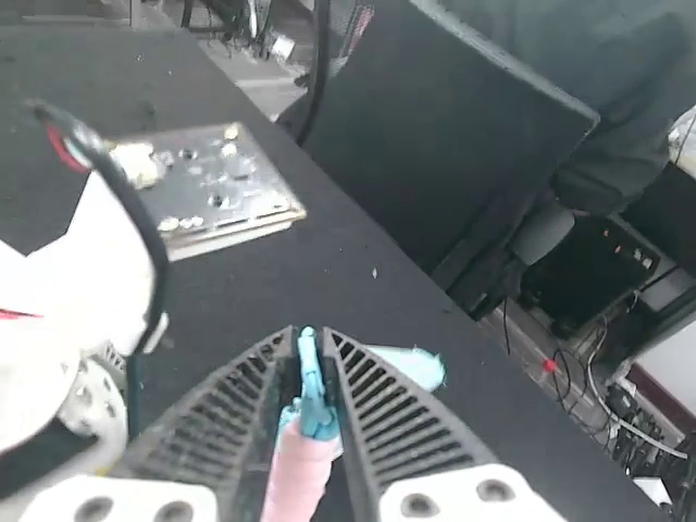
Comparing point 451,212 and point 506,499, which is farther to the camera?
point 451,212

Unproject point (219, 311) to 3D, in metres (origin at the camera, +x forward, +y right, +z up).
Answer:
(0.395, -0.099, -0.044)

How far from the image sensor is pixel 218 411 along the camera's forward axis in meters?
0.095

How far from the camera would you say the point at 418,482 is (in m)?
0.077

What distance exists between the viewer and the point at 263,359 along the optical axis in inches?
4.51

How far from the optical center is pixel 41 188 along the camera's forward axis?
410 millimetres

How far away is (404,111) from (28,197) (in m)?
0.413

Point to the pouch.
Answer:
(410,367)

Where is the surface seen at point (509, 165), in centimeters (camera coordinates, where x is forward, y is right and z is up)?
(56.2, 19.0, 10.3)

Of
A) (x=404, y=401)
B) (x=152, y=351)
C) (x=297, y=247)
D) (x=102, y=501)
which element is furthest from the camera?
(x=297, y=247)

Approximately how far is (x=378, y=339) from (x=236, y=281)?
5.26 inches

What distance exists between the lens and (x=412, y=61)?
57.6 cm

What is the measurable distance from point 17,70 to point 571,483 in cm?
64.4

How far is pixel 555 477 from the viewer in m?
0.401

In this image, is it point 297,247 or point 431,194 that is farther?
point 431,194

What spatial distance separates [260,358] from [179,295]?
0.979 ft

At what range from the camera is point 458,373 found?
43.8cm

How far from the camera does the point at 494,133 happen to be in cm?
55.6
